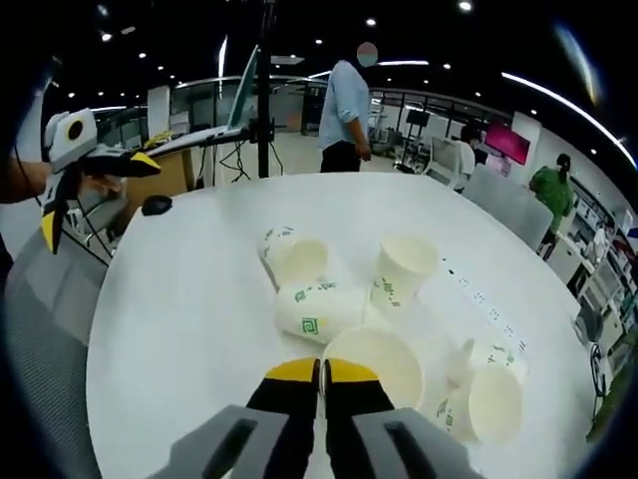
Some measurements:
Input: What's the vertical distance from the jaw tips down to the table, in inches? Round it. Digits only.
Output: 3
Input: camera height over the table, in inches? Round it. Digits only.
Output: 8
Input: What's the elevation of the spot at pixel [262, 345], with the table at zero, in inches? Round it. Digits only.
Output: 0
